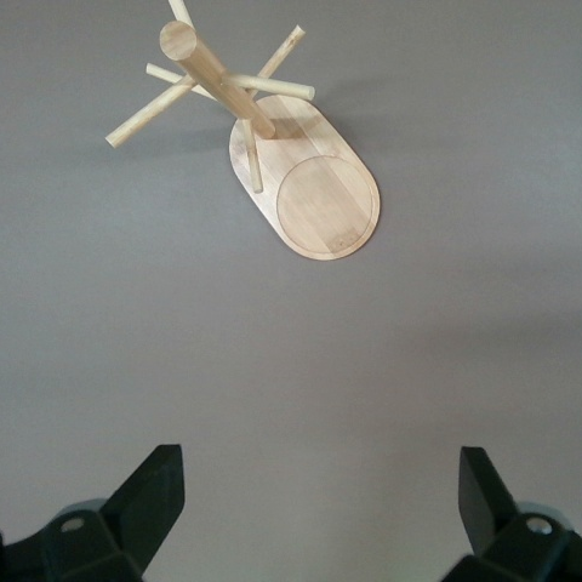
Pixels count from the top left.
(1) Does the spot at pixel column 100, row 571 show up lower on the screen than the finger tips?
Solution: Yes
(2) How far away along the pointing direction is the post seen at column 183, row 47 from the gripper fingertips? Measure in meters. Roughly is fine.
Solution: About 0.15 meters
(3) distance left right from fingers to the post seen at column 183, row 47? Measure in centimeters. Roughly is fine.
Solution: Left by 10 centimeters
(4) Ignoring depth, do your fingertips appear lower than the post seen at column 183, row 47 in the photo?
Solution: Yes
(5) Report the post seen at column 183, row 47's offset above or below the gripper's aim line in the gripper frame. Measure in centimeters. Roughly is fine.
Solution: Up by 21 centimeters
